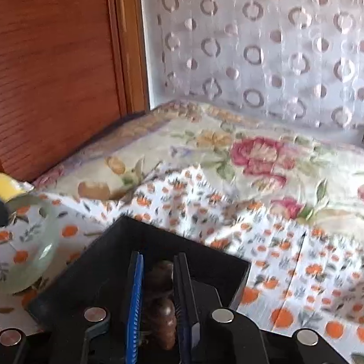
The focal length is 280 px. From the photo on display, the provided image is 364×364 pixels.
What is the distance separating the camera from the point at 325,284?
51.8 cm

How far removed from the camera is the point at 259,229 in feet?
2.262

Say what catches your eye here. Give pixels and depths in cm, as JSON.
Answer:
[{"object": "bed", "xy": [293, 250], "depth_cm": 61.8}, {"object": "brown beads", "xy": [162, 310], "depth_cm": 11.2}, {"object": "black tray", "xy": [222, 264], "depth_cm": 20.9}]

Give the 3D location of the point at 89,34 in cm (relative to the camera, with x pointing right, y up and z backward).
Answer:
(-36.8, 62.1, -98.7)

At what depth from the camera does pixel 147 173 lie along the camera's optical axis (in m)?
0.900

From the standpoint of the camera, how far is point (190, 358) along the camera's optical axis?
6.5 cm

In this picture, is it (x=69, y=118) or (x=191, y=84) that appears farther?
(x=191, y=84)

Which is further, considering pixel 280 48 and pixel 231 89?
pixel 231 89

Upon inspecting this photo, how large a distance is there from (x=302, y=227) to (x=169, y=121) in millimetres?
758

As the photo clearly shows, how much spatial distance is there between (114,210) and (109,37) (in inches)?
33.88

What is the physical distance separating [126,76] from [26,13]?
60.4 centimetres

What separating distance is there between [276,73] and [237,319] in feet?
6.397

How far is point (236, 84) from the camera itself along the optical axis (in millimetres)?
1921

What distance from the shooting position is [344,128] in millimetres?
1661

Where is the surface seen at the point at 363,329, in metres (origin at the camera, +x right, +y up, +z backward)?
(0.171, -0.131, -0.186)

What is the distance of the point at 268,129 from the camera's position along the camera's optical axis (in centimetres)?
120.4

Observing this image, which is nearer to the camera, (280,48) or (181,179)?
(181,179)

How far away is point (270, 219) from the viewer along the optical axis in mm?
714
